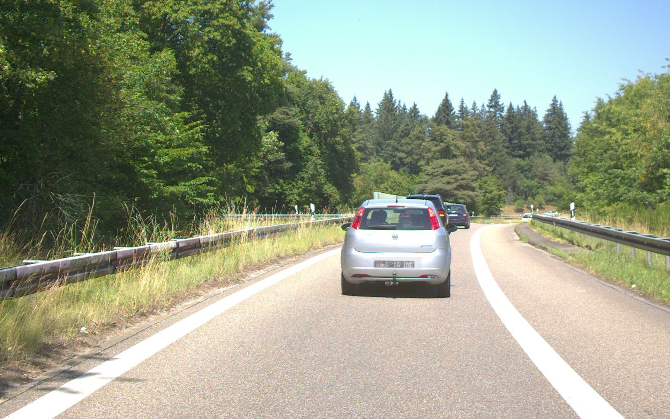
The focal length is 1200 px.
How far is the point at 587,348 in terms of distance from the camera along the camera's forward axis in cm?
1225

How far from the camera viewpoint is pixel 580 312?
53.7 feet

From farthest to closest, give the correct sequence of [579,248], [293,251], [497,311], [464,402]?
[579,248] → [293,251] → [497,311] → [464,402]

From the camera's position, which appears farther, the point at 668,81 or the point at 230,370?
the point at 668,81

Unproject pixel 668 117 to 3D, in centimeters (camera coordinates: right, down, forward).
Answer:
(1738, -452, 6190)

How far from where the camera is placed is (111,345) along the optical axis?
1169 centimetres

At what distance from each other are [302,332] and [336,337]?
52 centimetres

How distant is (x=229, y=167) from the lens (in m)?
42.9

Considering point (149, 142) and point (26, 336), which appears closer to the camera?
point (26, 336)

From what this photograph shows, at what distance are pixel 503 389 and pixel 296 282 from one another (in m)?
11.2

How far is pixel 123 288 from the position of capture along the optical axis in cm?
1495

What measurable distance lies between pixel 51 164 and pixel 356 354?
18.8 metres

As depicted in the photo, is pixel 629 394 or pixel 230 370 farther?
pixel 230 370

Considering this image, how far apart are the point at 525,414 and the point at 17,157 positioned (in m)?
28.2

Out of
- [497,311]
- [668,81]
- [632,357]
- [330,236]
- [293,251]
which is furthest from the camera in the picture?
[668,81]

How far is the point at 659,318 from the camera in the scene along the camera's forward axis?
15.8 m

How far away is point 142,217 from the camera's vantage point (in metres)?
36.2

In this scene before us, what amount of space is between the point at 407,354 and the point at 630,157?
64020 mm

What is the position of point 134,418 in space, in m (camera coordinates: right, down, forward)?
(-1.33, 1.42, 8.04)

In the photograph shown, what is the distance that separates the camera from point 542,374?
10.5m

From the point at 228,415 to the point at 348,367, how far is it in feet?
8.91

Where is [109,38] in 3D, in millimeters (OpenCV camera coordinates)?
(-6008, -4448, 32159)

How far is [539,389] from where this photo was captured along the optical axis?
969cm
